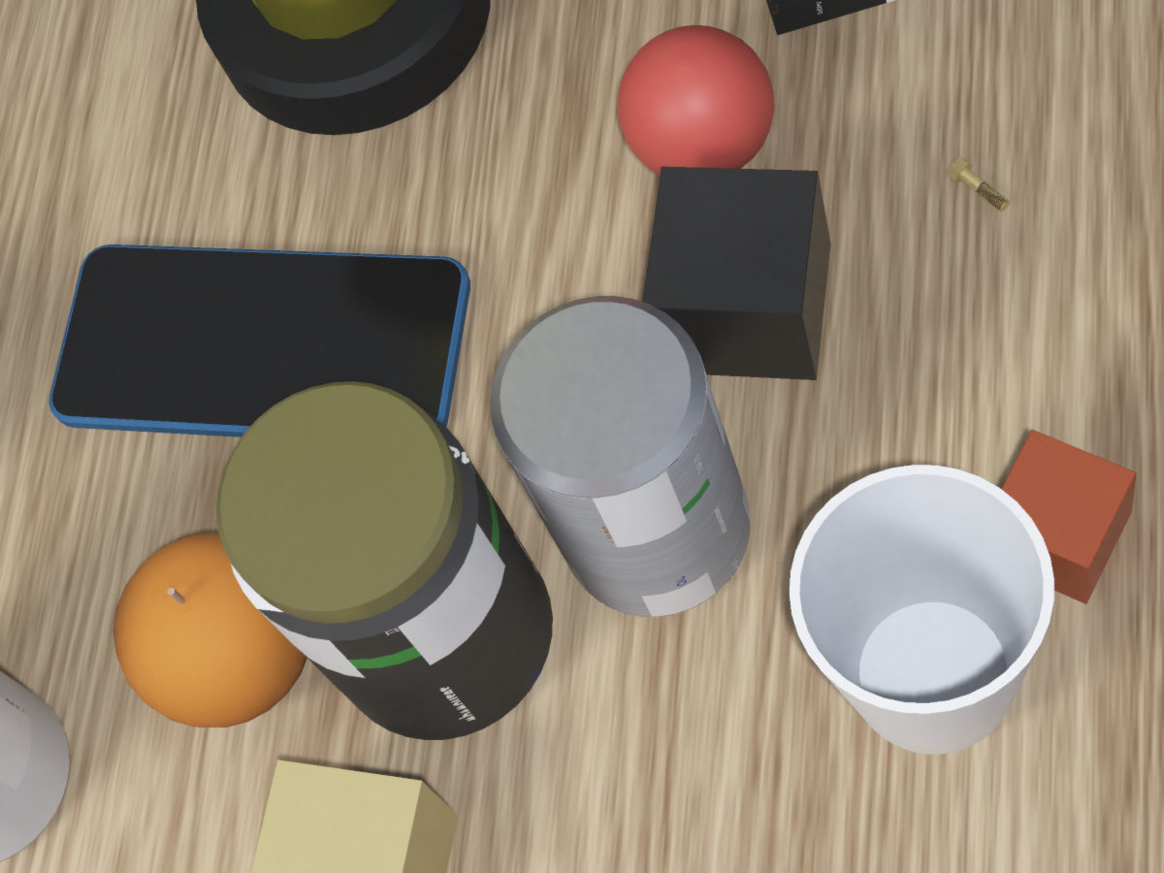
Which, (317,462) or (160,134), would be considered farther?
(160,134)

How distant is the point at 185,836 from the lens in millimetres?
760

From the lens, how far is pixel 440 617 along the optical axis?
65.9 cm

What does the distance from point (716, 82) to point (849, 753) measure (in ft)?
0.77

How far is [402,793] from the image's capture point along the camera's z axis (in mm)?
700

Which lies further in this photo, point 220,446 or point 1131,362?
point 220,446

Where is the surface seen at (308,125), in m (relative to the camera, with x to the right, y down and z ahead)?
(-0.105, -0.120, 0.852)

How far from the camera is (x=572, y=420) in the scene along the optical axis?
659mm

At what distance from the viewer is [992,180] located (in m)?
0.80

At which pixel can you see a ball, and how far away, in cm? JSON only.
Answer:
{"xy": [695, 100], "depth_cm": 77.4}

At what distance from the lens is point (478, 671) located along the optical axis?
70.7cm

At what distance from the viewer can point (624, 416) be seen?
2.152ft

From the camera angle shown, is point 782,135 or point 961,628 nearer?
point 961,628

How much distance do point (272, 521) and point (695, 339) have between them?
0.18 metres

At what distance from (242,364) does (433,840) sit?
202 millimetres

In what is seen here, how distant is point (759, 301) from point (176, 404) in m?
0.23

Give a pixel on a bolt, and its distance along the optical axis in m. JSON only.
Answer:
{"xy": [977, 183], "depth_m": 0.794}

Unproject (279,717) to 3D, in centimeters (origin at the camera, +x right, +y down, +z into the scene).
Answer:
(-10.5, 9.8, 77.1)

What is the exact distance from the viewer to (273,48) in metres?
0.84
